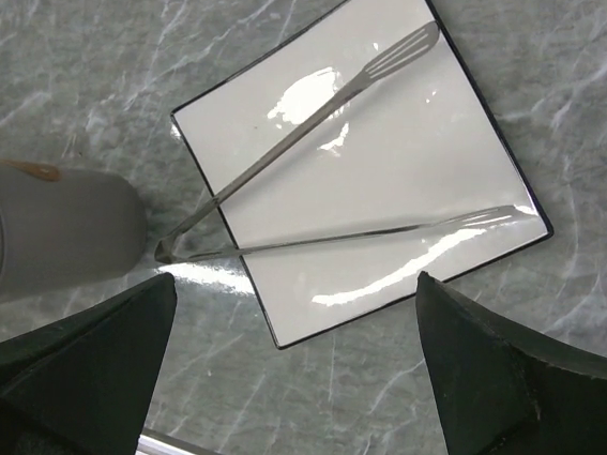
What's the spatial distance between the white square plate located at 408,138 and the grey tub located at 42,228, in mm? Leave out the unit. 263
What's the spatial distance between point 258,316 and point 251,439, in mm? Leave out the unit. 113
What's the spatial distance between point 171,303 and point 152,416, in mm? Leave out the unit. 315
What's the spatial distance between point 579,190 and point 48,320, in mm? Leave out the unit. 497
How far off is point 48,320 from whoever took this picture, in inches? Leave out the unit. 17.3
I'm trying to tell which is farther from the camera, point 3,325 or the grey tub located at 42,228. point 3,325
